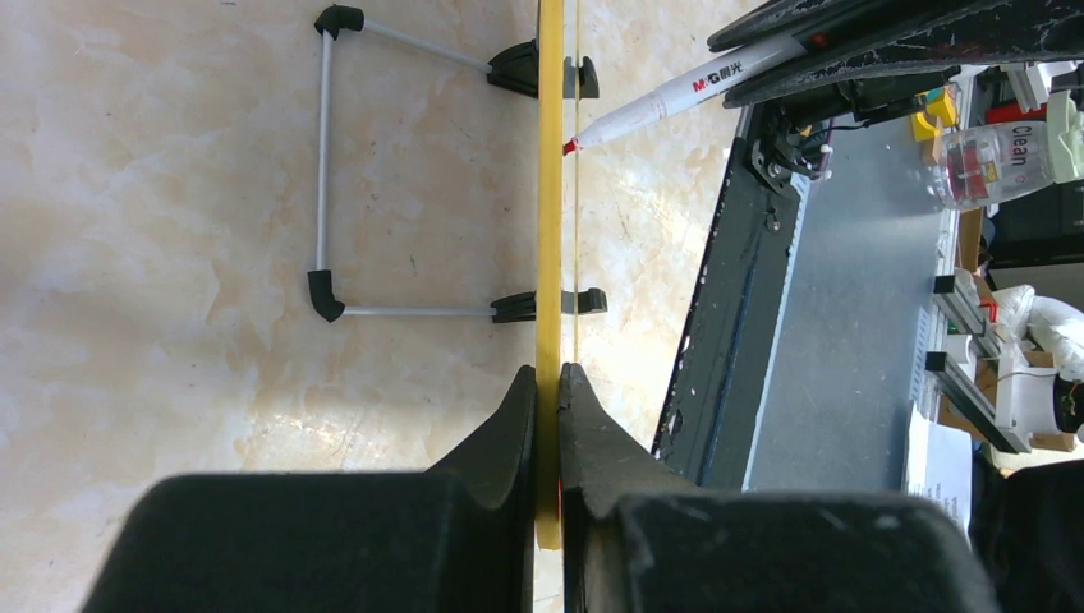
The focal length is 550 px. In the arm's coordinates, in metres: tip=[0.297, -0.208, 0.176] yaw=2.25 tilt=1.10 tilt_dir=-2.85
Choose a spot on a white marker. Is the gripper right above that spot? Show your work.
White marker: pixel (735, 67)
Where the gripper would land: (358, 370)
Offset right in the image ≈ 0.046 m
Offset up in the image ≈ 0.091 m
Image right, in the arm's axes = (cos(yaw), sin(yaw)) = (cos(2.25), sin(2.25)) = (-0.628, 0.778)
Image up, in the arm's axes = (-sin(yaw), cos(yaw)) = (-0.778, -0.628)
Move = offset right × image right + offset up × image up = 0.046 × (-0.628, 0.778) + 0.091 × (-0.778, -0.628) = (-0.100, -0.021) m
Goal = tip + move = (0.297, -0.208) + (-0.100, -0.021) = (0.197, -0.229) m
Distance to move = √((-0.100)² + (-0.021)²) = 0.102 m
Lined up (within 0.02 m)? 0.102 ≥ 0.02, so no
